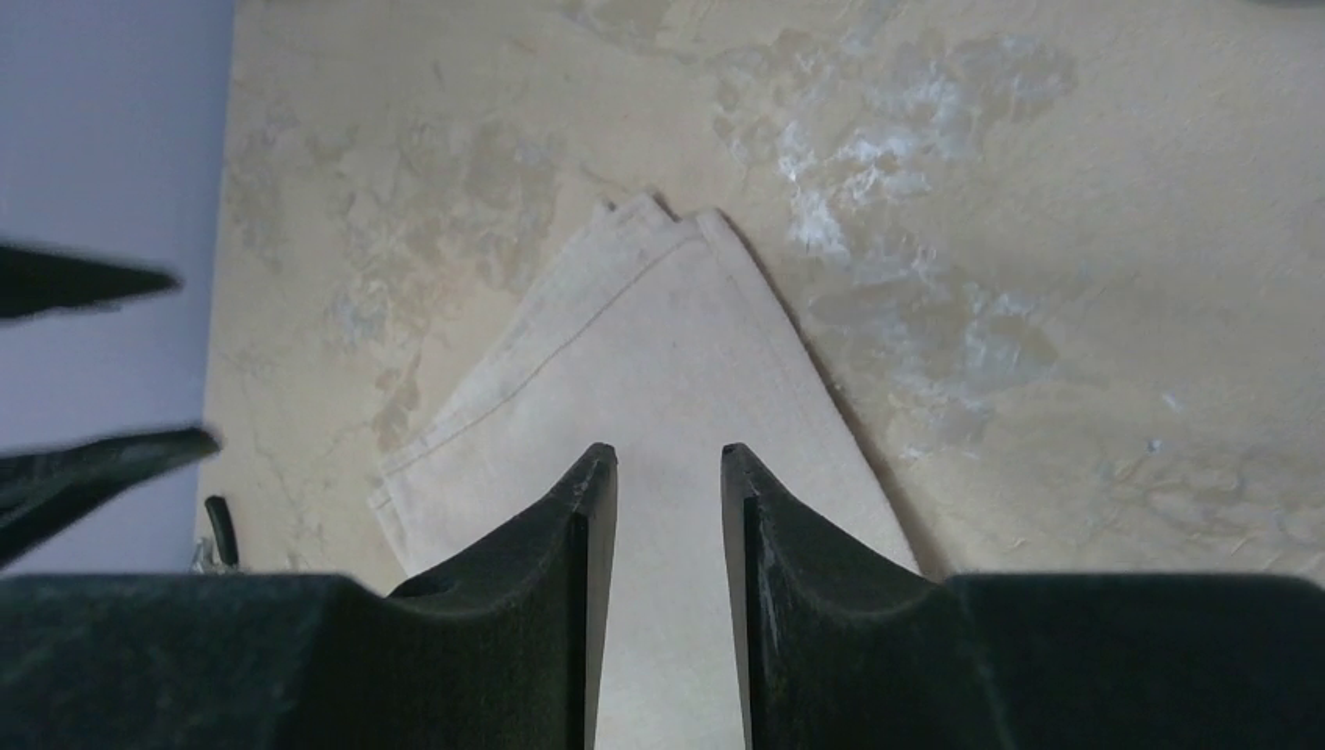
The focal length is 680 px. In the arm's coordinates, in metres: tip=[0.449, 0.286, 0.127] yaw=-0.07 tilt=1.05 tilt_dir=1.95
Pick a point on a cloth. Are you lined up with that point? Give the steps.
Cloth: pixel (646, 360)
Spot straight below the gripper: (865, 430)
Error right in the picture: about -0.096 m
Error up in the picture: about 0.027 m
Picture right, in the arm's axes = (cos(yaw), sin(yaw)) = (cos(-0.07), sin(-0.07)) = (0.998, -0.070)
Picture up, in the arm's axes = (-sin(yaw), cos(yaw)) = (0.070, 0.998)
Move = error right * picture right + error up * picture up = -0.096 * (0.998, -0.070) + 0.027 * (0.070, 0.998) = (-0.094, 0.034) m
New position = tip + move = (0.449, 0.286) + (-0.094, 0.034) = (0.355, 0.320) m
Length of the move = sqrt((-0.094)^2 + 0.034^2) = 0.100 m
Lined up (within 0.02 m)? 0.100 >= 0.02, so no
